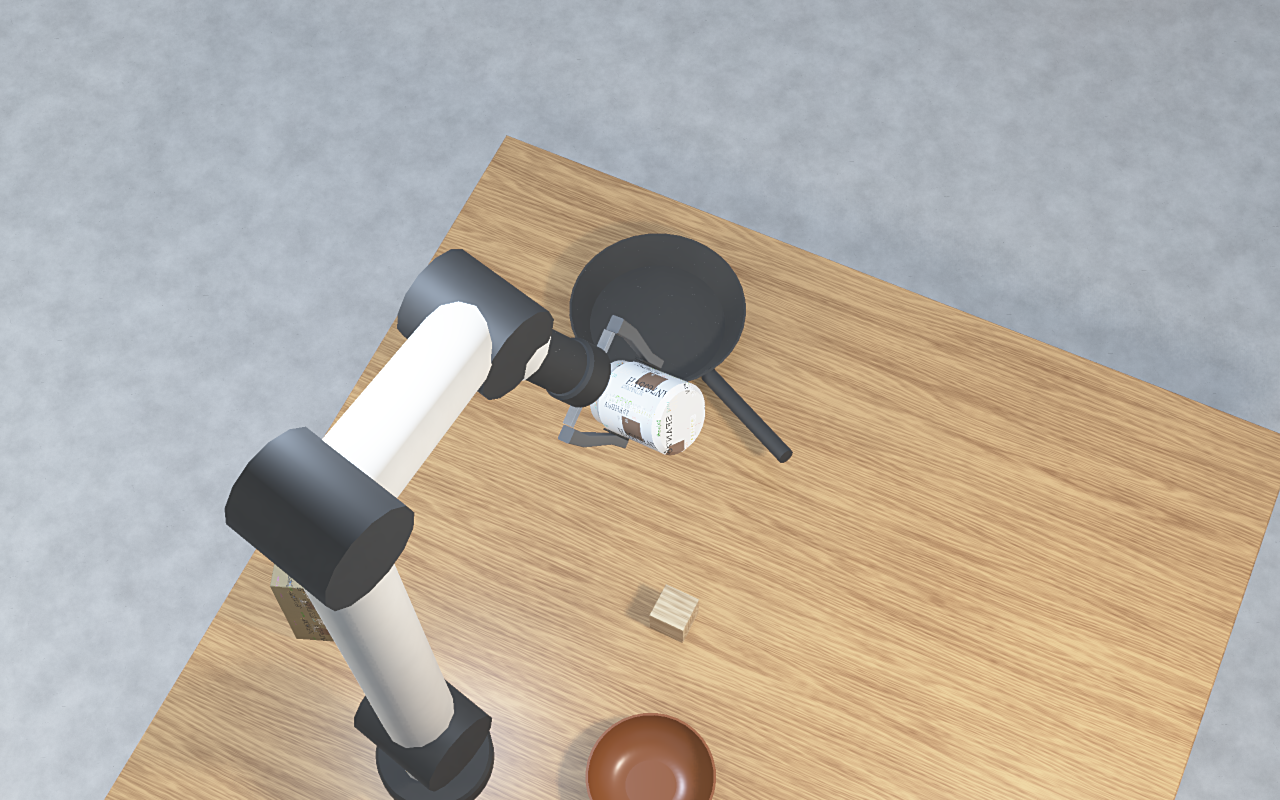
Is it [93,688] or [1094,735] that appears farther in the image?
[93,688]

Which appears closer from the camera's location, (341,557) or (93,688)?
(341,557)

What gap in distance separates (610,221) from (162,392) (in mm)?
1096

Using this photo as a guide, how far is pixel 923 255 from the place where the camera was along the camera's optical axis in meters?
3.433

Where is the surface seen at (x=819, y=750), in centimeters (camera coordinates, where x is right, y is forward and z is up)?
(22.0, 226.7, -43.0)

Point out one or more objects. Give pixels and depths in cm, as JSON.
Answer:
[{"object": "jar", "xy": [651, 407], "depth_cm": 204.2}]

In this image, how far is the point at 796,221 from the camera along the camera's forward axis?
3470 mm

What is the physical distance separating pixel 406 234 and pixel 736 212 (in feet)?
2.037

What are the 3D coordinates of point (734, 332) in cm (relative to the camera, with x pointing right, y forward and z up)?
(12.8, 250.2, 9.1)

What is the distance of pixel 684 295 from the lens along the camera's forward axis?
2.560 meters

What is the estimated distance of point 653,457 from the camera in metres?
2.451

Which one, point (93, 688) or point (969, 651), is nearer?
point (969, 651)

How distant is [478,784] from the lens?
7.276 ft

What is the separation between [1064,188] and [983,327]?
41.74 inches

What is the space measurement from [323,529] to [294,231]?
204.6 cm

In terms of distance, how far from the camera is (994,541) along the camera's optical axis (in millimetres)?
2392

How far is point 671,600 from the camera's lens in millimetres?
2309

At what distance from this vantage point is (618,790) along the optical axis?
2242 millimetres
